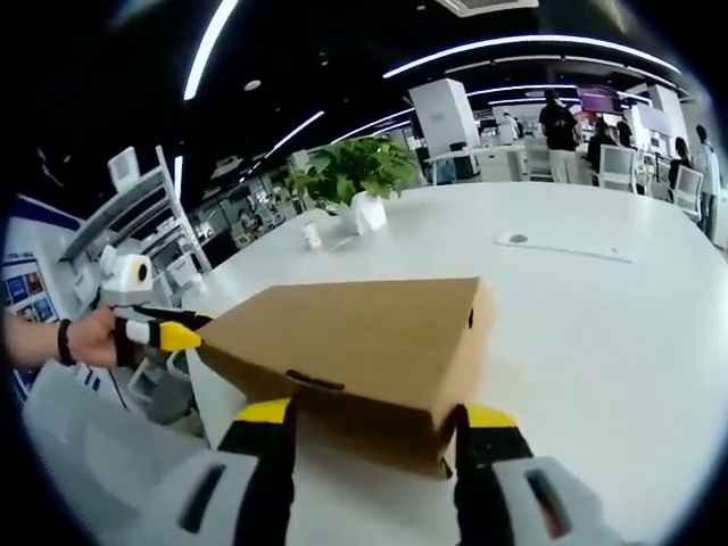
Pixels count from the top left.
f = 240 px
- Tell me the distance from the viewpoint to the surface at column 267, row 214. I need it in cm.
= 485
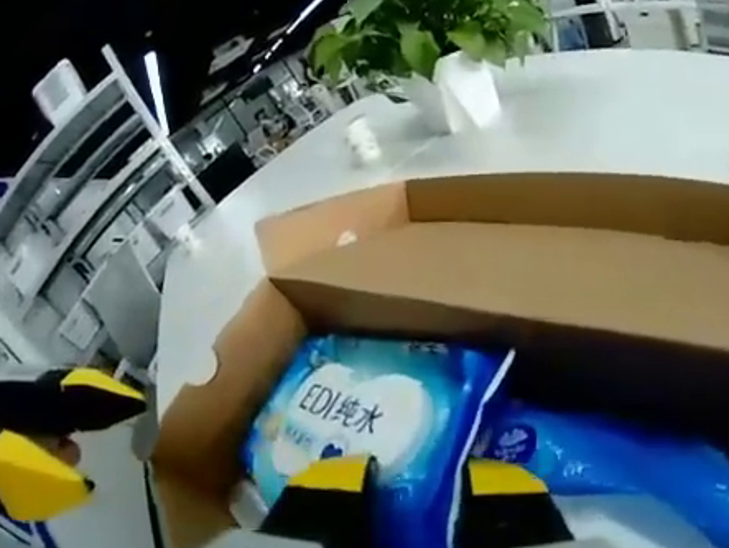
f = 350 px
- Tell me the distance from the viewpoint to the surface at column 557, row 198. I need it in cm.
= 21
